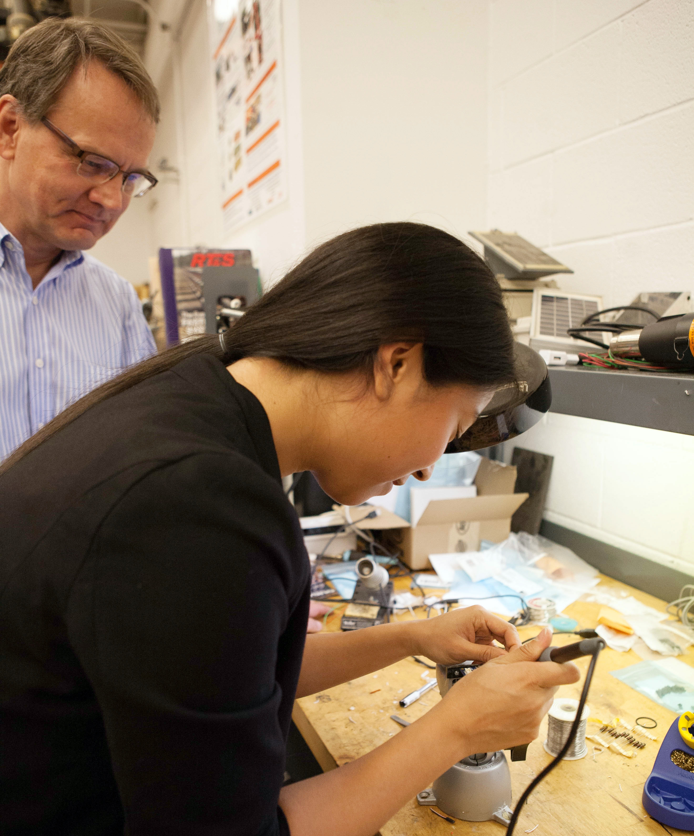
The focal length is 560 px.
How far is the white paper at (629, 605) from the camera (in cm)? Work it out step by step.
Opposite edges: (589, 591), (666, 619)
Actual size ≈ 18.0 cm
Size in the image = √((666 - 589)² + (619 - 591)²) = 82 px
Depth = focal length × actual size / size in the image = 560 × 18.0 / 82 = 122.9 cm
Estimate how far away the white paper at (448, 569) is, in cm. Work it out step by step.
Opposite edges: (430, 554), (464, 554)
Actual size ≈ 8.8 cm
Size in the image = 464 - 430 = 34 px
Depth = focal length × actual size / size in the image = 560 × 8.8 / 34 = 144.9 cm
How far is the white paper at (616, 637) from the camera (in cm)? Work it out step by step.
Opposite edges: (595, 628), (637, 640)
Actual size ≈ 8.7 cm
Size in the image = √((637 - 595)² + (640 - 628)²) = 44 px
Depth = focal length × actual size / size in the image = 560 × 8.7 / 44 = 110.7 cm
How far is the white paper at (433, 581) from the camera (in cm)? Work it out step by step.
Opposite edges: (413, 582), (449, 583)
Actual size ≈ 9.1 cm
Size in the image = √((449 - 413)² + (583 - 582)²) = 36 px
Depth = focal length × actual size / size in the image = 560 × 9.1 / 36 = 141.6 cm
